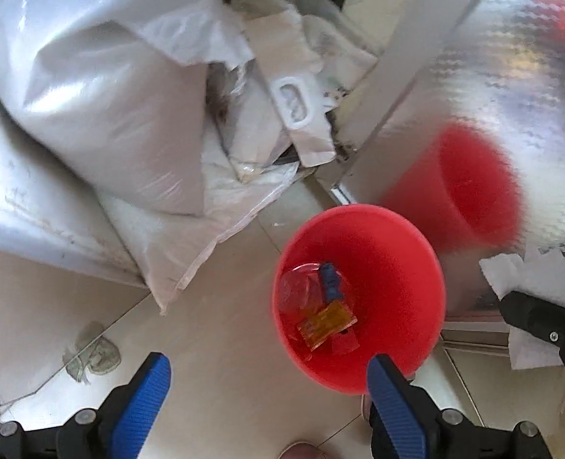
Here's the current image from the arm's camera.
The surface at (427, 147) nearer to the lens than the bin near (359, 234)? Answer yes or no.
yes
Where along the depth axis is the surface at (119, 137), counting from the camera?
207 mm
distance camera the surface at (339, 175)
469 mm
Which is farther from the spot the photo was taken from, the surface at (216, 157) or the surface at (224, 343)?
the surface at (224, 343)
